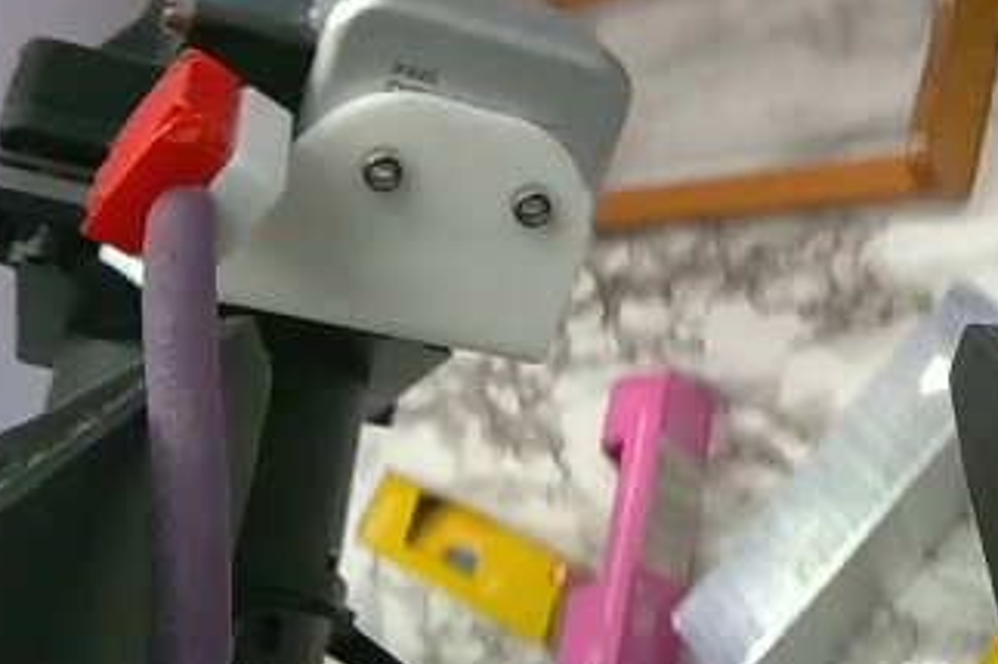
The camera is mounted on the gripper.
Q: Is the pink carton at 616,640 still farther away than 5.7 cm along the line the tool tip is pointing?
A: Yes
